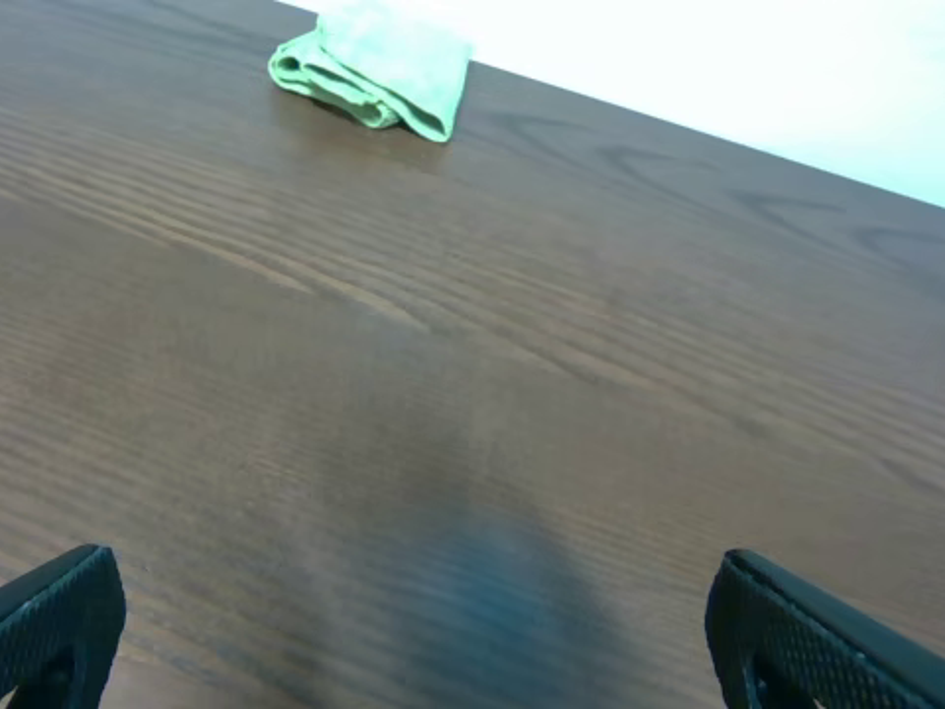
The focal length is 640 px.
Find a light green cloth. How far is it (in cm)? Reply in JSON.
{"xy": [377, 62], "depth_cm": 43.8}
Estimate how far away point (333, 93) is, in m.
0.429
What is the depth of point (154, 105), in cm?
41.5
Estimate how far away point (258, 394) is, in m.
0.276
